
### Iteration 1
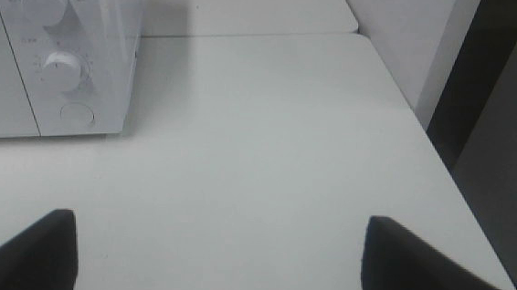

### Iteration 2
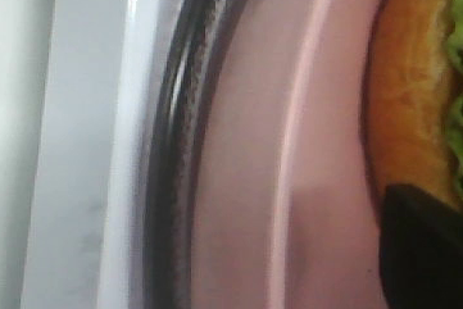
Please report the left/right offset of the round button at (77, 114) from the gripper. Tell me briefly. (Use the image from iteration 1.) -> 0.155 m left or so.
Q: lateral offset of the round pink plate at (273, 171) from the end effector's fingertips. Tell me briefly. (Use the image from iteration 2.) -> 0.016 m right.
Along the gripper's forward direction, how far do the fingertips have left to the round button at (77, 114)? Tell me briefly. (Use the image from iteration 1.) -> 0.379 m in the pointing direction.
